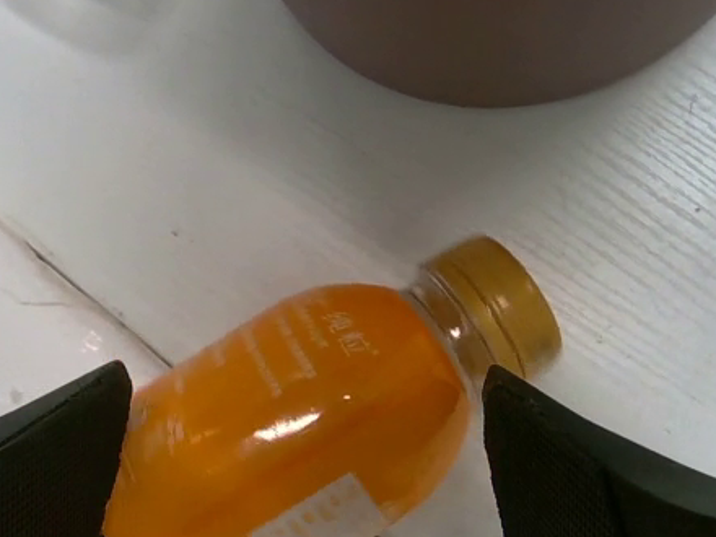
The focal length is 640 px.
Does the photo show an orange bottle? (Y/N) Y
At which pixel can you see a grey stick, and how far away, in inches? I'd need a view that shows the grey stick, and this one doesn't.
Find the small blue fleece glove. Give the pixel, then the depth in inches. I can't answer that: there isn't a small blue fleece glove in the photo.
